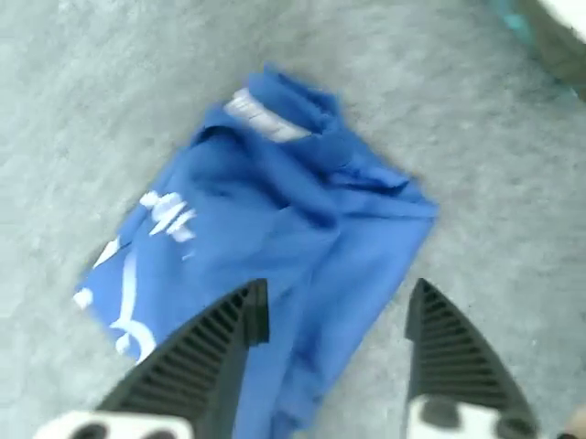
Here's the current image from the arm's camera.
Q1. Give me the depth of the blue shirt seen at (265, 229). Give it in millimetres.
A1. about 198 mm

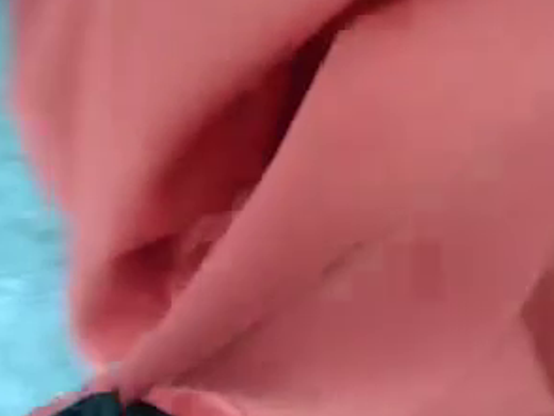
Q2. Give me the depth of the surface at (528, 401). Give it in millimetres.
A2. about 197 mm

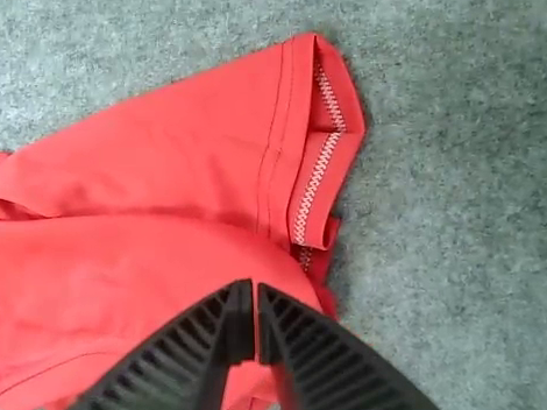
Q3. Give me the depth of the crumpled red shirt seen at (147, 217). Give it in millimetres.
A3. about 244 mm

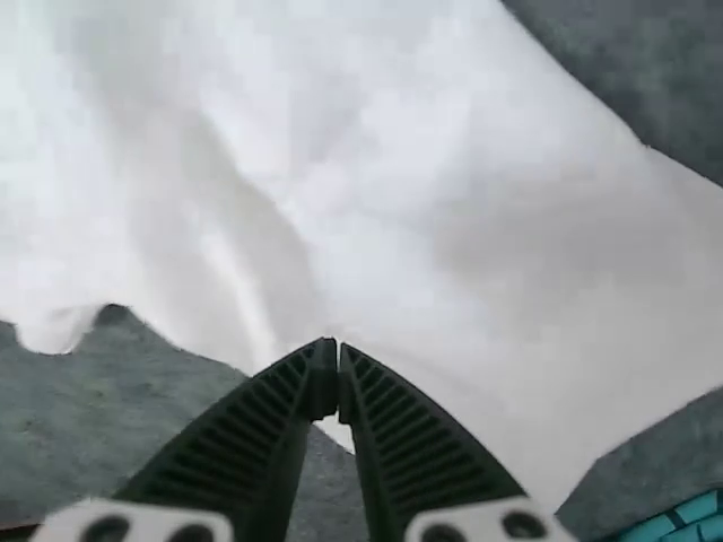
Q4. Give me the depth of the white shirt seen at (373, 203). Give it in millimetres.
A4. about 169 mm

